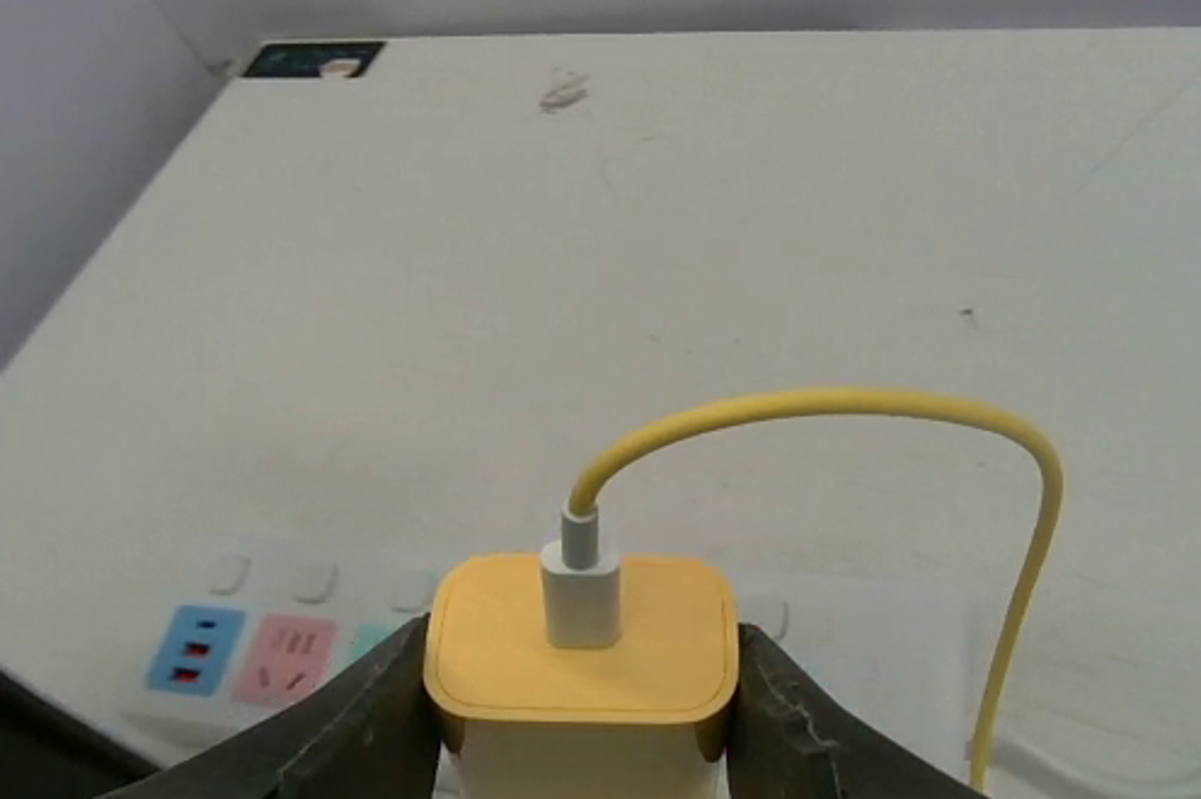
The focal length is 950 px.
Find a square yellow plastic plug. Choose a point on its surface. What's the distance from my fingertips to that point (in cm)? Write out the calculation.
Where the fingertips would meet: pixel (585, 648), depth: about 14.9 cm
Square yellow plastic plug: pixel (579, 744), depth: about 12.5 cm
Ahead = object depth - fingertip depth = 12.5 - 14.9 = -2.4 cm
Right of the fingertips: about 0.0 cm
Down from the fingertips: about 1.0 cm
Total distance = sqrt(ahead^2 + right^2 + down^2) = sqrt((-2.4)^2 + 0.0^2 + 1.0^2) = 2.6 cm
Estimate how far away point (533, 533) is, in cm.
37.0
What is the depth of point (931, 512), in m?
0.325
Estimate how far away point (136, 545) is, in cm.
43.2
